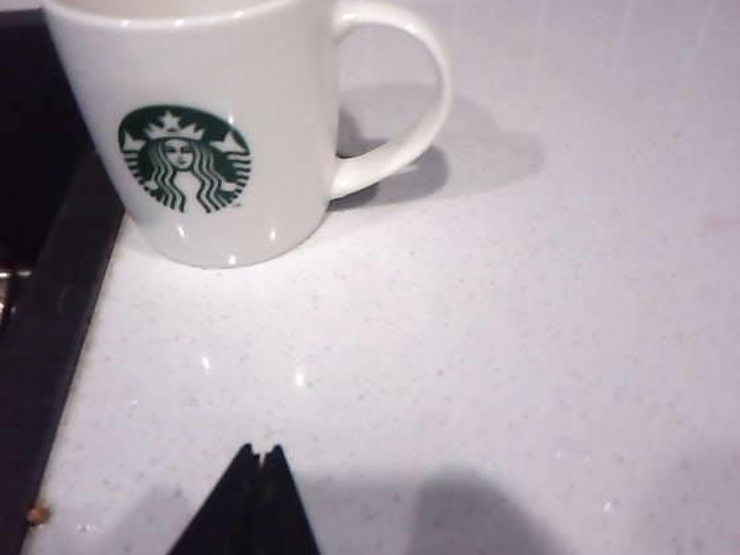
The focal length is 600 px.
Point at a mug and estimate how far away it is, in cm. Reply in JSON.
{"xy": [206, 93], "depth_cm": 16.1}
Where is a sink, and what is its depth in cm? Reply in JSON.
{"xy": [19, 358], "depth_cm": 17.8}
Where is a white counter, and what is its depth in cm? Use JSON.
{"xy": [490, 358], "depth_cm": 17.8}
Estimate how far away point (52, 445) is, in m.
0.160
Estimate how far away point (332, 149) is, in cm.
20.9
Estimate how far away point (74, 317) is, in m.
0.189
